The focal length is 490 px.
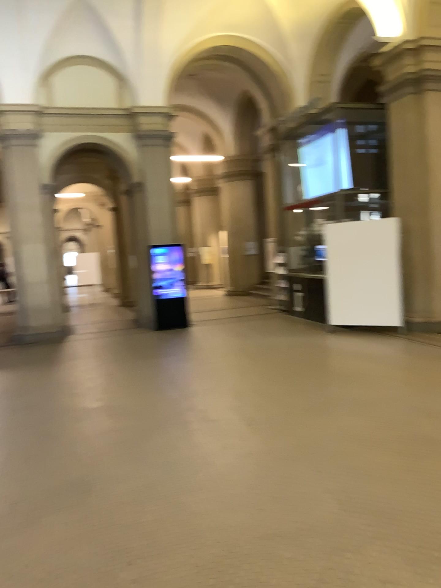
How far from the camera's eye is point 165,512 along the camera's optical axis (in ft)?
9.89

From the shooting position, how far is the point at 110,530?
2.87 meters

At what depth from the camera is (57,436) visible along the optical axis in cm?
441

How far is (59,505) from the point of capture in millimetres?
3209

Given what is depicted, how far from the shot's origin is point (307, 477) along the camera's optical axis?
3322mm

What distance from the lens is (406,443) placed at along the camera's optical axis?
3.78m

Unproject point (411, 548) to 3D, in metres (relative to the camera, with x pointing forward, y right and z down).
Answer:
(2.50, 0.97, 1.33)

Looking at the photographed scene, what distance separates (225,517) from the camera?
9.56 ft

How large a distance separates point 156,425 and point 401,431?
2134 mm

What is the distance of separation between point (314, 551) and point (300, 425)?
1747 millimetres

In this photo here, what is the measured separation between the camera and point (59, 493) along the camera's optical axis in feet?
11.1

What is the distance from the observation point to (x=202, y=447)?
3.94 meters

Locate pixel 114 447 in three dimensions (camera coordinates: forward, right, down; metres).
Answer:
(4.08, -0.87, 1.33)

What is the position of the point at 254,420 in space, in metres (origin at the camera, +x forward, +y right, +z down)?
(4.45, 0.32, 1.20)
